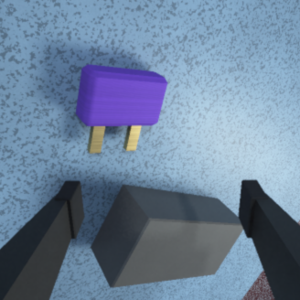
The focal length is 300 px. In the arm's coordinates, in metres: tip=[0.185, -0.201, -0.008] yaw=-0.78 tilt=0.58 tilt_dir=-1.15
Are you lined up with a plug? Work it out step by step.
Plug: pixel (118, 102)
Going straight down, the gripper lands at: (104, 133)
Error right in the picture ≈ 0.003 m
Error up in the picture ≈ 0.025 m
Picture right, in the arm's axes = (cos(yaw), sin(yaw)) = (cos(-0.78), sin(-0.78)) = (0.711, -0.703)
Picture up, in the arm's axes = (-sin(yaw), cos(yaw)) = (0.703, 0.711)
Move = error right × picture right + error up × picture up = 0.003 × (0.711, -0.703) + 0.025 × (0.703, 0.711) = (0.020, 0.016) m
Target = tip + move = (0.185, -0.201) + (0.020, 0.016) = (0.205, -0.185) m
Length of the move = √(0.020² + 0.016²) = 0.026 m
Lined up (within 0.02 m)? 0.026 ≥ 0.02, so no
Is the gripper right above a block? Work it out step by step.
Block: pixel (163, 236)
Going straight down, the gripper lands at: (104, 133)
Error right in the picture ≈ 0.017 m
Error up in the picture ≈ -0.061 m
Picture right, in the arm's axes = (cos(yaw), sin(yaw)) = (cos(-0.78), sin(-0.78)) = (0.711, -0.703)
Picture up, in the arm's axes = (-sin(yaw), cos(yaw)) = (0.703, 0.711)
Move = error right × picture right + error up × picture up = 0.017 × (0.711, -0.703) + (-0.061) × (0.703, 0.711) = (-0.031, -0.055) m
Target = tip + move = (0.185, -0.201) + (-0.031, -0.055) = (0.154, -0.256) m
Length of the move = √((-0.031)² + (-0.055)²) = 0.063 m
Lined up (within 0.02 m)? 0.063 ≥ 0.02, so no
